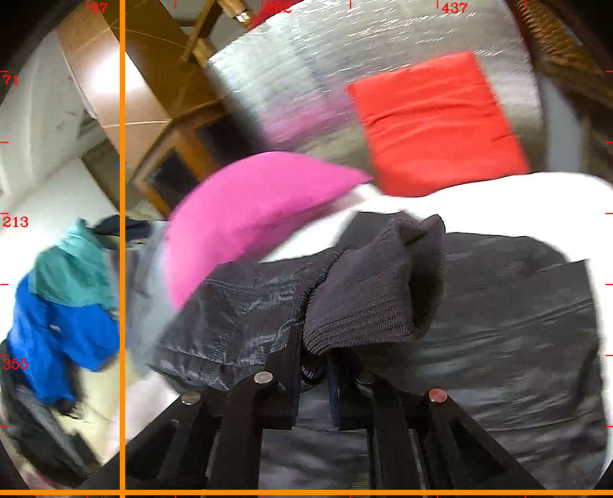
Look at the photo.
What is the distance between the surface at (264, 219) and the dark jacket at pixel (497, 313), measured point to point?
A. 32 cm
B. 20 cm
A
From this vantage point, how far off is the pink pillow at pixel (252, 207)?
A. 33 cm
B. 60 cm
A
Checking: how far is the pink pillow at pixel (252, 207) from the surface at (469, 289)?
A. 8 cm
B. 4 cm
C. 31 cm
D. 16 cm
C
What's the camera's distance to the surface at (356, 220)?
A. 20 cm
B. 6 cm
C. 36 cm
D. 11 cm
C
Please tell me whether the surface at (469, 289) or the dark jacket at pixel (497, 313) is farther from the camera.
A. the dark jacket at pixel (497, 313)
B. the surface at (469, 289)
B
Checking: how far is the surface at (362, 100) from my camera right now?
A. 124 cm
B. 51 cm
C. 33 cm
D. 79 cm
B
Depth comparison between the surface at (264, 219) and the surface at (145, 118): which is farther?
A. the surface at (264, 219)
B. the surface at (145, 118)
B
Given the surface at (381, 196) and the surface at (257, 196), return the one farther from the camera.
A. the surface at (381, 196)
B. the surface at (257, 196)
A
